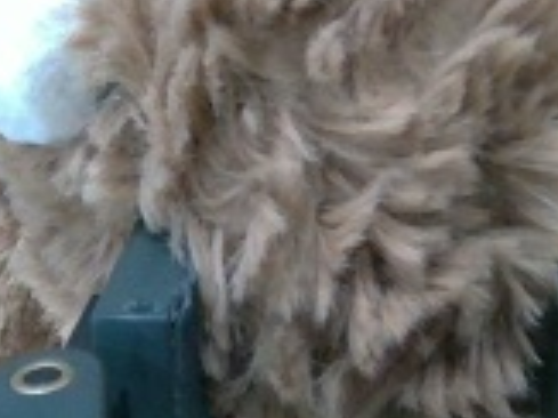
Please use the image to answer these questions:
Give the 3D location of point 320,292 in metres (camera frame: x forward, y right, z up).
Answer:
(0.077, 0.004, -0.009)

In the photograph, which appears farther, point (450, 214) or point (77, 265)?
point (77, 265)

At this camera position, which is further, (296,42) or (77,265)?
(77,265)

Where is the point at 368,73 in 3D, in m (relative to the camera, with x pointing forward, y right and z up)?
(0.077, 0.009, 0.014)

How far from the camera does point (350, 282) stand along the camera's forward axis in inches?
3.03

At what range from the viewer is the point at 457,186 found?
7.6 centimetres

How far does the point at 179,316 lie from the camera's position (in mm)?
75

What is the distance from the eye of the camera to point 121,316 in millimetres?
73

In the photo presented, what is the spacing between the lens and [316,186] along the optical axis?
0.078 metres

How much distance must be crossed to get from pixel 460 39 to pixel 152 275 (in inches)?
1.59

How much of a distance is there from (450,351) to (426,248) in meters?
0.012

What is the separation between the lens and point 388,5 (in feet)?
0.246

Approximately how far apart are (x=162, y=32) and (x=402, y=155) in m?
0.030

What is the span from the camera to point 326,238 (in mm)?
77

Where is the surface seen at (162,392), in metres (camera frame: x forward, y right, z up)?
(0.073, -0.011, -0.018)

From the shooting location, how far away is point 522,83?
75 mm

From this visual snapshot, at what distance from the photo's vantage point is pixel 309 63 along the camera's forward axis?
0.251 feet

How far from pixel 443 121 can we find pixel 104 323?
0.039 metres
